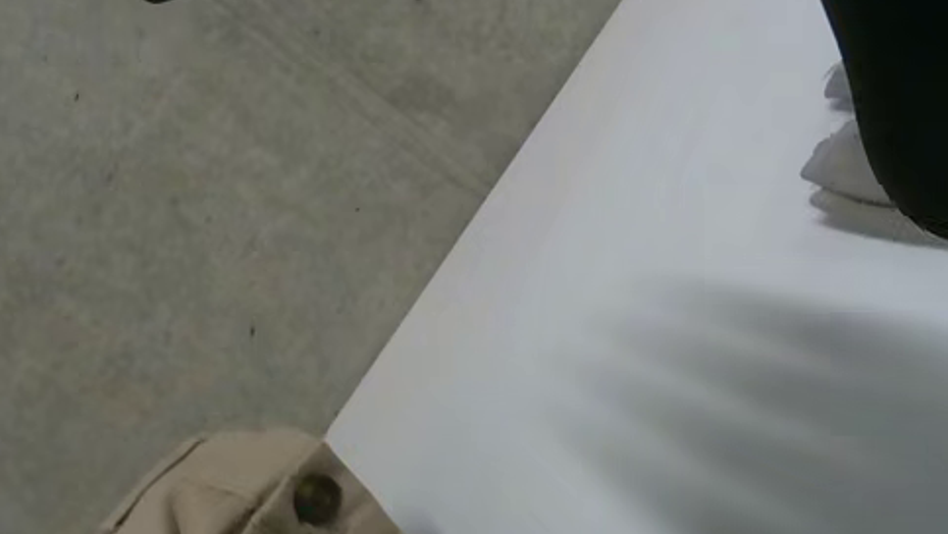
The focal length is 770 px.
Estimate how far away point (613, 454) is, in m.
0.305
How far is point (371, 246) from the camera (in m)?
0.659
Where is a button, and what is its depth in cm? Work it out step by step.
Position in the image: (316, 497)
Edges: (317, 474), (317, 525)
Span in pixels = 525 − 474 = 51 px
True span ≈ 1.9 cm
Distance from the camera = focal length × true span / span in pixels = 770 × 1.9 / 51 = 28.7 cm
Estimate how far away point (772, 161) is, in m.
0.339
